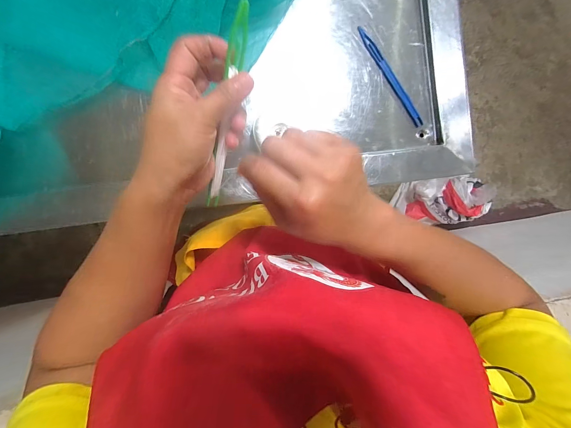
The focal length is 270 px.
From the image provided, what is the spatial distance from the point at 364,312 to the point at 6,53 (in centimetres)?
56.1

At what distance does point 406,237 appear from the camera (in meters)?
0.238

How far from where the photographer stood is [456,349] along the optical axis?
0.178 m

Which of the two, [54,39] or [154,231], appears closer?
[154,231]

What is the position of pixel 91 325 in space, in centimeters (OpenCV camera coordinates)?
(-16.7, 9.6, 24.0)

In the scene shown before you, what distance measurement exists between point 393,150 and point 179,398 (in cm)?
41.3

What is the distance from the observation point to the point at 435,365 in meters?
0.163

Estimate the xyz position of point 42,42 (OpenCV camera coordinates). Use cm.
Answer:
(-32.9, -23.3, 37.3)

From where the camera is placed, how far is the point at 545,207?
133.2 cm

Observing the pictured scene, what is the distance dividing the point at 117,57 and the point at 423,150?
459mm

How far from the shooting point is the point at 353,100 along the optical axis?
43.8cm

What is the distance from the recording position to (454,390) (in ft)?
0.515

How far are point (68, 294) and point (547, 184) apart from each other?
189.8cm

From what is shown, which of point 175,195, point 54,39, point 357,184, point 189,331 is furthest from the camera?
point 54,39

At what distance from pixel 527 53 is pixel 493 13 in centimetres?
25.7

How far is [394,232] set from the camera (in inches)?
9.20

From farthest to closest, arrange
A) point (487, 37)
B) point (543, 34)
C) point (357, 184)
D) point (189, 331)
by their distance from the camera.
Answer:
point (487, 37) → point (543, 34) → point (357, 184) → point (189, 331)

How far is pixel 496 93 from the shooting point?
1337 mm

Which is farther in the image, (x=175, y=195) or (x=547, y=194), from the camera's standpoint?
(x=547, y=194)

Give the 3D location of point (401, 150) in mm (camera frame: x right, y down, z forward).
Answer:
(184, -101, 428)

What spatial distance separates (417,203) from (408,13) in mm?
844

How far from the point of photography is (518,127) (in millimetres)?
1362

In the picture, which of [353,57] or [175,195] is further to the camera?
[353,57]
